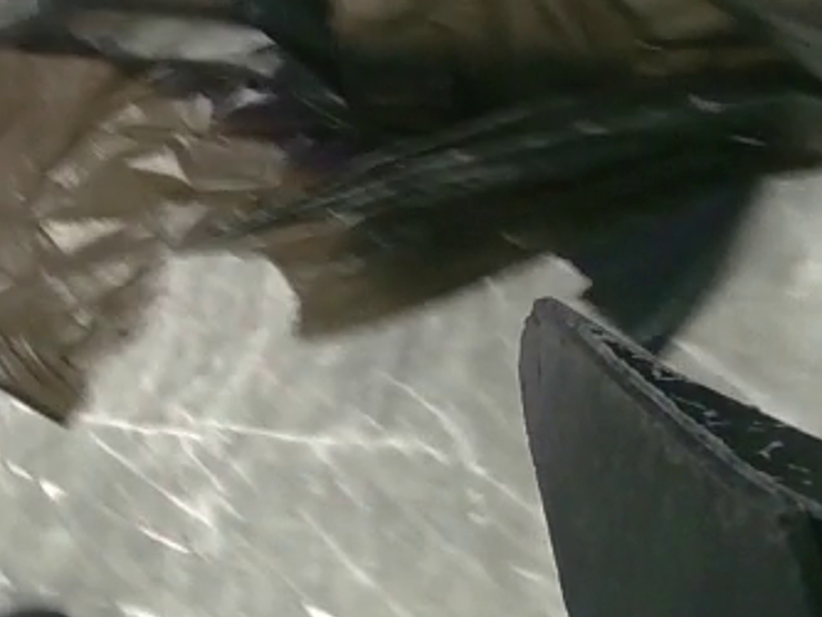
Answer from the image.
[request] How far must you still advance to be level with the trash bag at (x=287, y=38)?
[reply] About 0.110 m
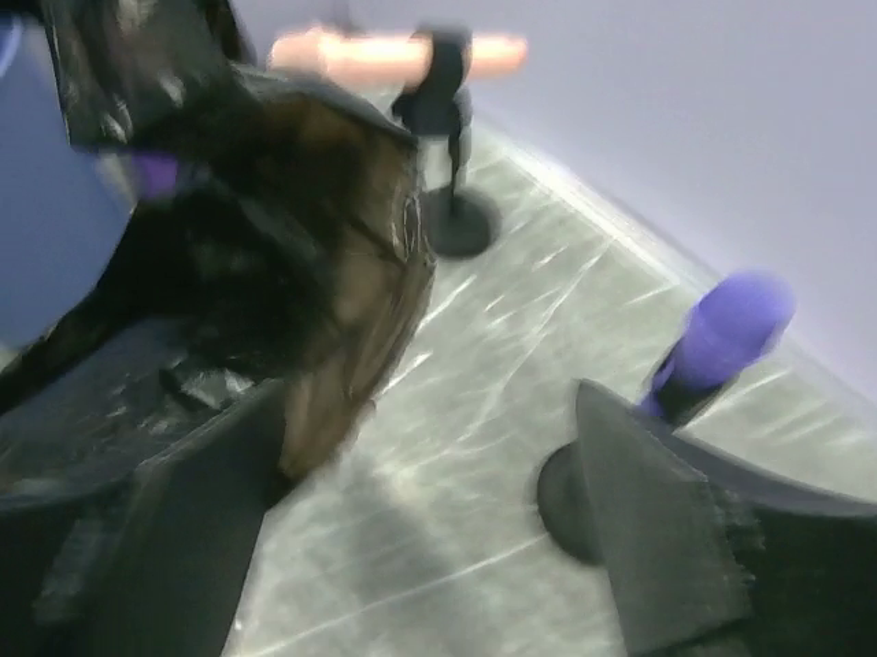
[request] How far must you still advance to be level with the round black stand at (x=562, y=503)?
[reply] About 0.113 m
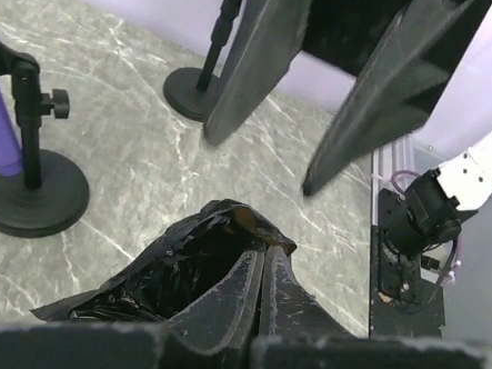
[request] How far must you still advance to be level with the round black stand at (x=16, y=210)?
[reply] About 0.200 m
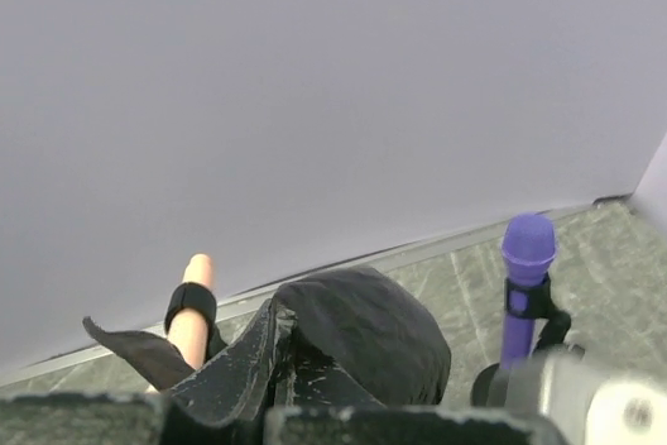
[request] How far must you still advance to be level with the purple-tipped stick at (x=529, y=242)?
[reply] About 0.215 m
